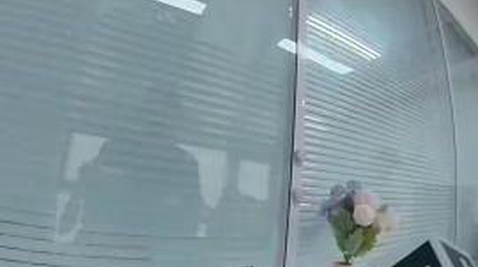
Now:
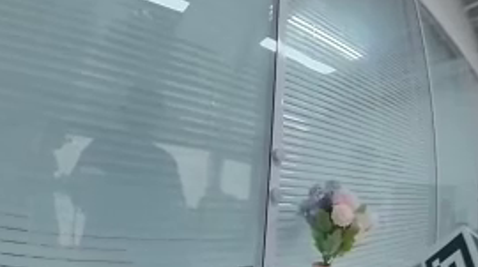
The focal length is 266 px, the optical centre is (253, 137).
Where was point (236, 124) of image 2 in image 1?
[255, 125]
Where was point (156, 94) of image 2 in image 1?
[176, 95]
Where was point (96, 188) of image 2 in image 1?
[117, 187]
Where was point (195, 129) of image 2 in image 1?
[215, 130]
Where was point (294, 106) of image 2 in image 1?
[314, 107]
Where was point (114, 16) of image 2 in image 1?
[134, 19]
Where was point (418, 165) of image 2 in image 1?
[438, 166]
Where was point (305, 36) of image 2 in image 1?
[324, 36]
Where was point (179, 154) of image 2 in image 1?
[199, 155]
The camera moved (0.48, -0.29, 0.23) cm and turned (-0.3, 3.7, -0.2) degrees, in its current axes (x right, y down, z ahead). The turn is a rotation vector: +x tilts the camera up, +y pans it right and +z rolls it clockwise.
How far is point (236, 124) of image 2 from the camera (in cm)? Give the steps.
Same point in image 1: (255, 125)
Lens distortion: small
With the camera's turn undone = (255, 125) rotated by (0.3, -3.7, 0.2) degrees = (238, 124)
Disparity in x = 238 − 236 = 2 px, too small to triangulate
Estimated depth ≈ 62.2 cm
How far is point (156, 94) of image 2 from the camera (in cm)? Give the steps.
Same point in image 1: (176, 95)
Lens distortion: small
With the camera's turn undone = (176, 95) rotated by (0.3, -3.7, 0.2) degrees = (157, 92)
Disparity in y = 92 − 94 = -2 px, too small to triangulate
Estimated depth ≈ 52.7 cm
